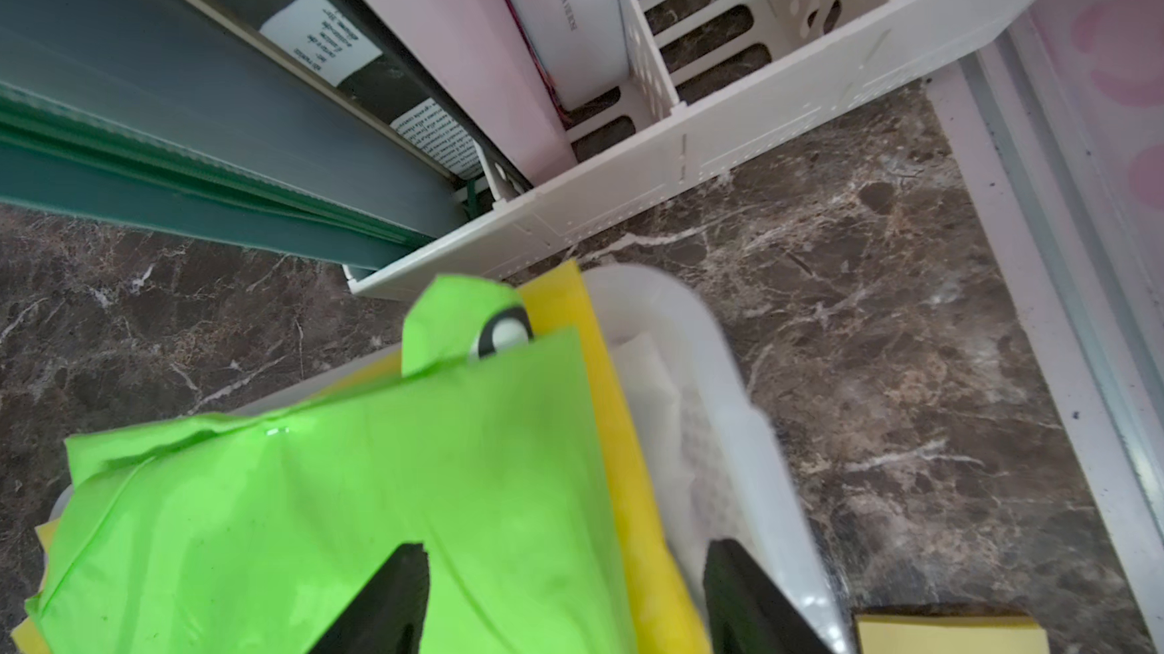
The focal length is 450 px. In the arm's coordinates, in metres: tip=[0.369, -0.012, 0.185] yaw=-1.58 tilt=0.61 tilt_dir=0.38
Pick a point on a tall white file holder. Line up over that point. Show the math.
Tall white file holder: at (675, 153)
Going straight down, the gripper lands at: (637, 437)
Offset right in the picture ≈ 0.024 m
Offset up in the picture ≈ 0.129 m
Picture right, in the arm's axes = (cos(yaw), sin(yaw)) = (cos(-1.58), sin(-1.58)) = (-0.009, -1.000)
Picture up, in the arm's axes = (-sin(yaw), cos(yaw)) = (1.000, -0.009)
Move = offset right × picture right + offset up × picture up = 0.024 × (-0.009, -1.000) + 0.129 × (1.000, -0.009) = (0.129, -0.025) m
New position = tip + move = (0.369, -0.012) + (0.129, -0.025) = (0.498, -0.037) m
Distance to move = √(0.129² + (-0.025)²) = 0.131 m
Lined up to begin with (within 0.02 m)? 0.131 ≥ 0.02, so no
